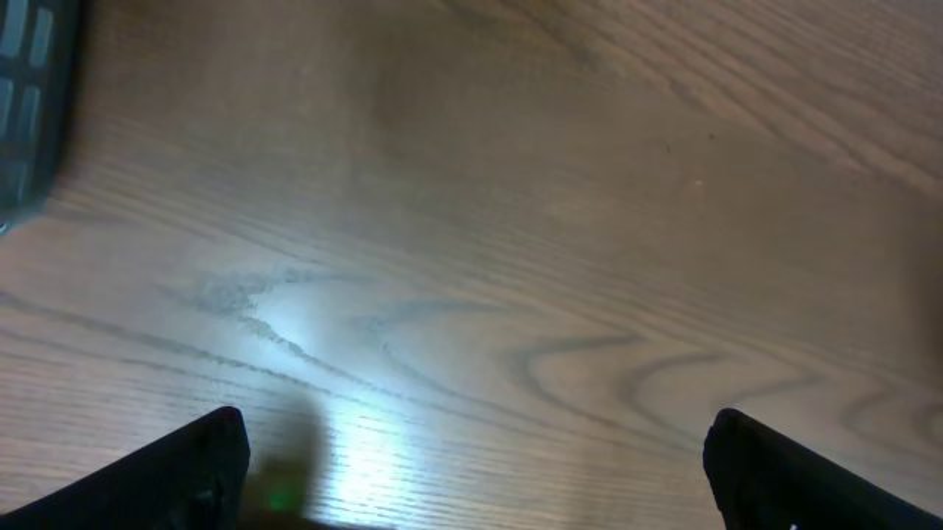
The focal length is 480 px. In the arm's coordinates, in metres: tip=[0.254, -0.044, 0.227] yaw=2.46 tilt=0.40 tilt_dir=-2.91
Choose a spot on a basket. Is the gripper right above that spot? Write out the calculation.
Basket: at (30, 102)
Spot straight below the gripper: (386, 265)
Offset right in the picture ≈ -0.170 m
Offset up in the picture ≈ 0.090 m
Picture right, in the arm's axes = (cos(yaw), sin(yaw)) = (cos(2.46), sin(2.46)) = (-0.777, 0.630)
Picture up, in the arm's axes = (-sin(yaw), cos(yaw)) = (-0.630, -0.777)
Move = offset right × picture right + offset up × picture up = -0.170 × (-0.777, 0.630) + 0.090 × (-0.630, -0.777) = (0.075, -0.177) m
New position = tip + move = (0.254, -0.044) + (0.075, -0.177) = (0.329, -0.221) m
Length of the move = √(0.075² + (-0.177)²) = 0.192 m
Lined up (within 0.02 m)? 0.192 ≥ 0.02, so no
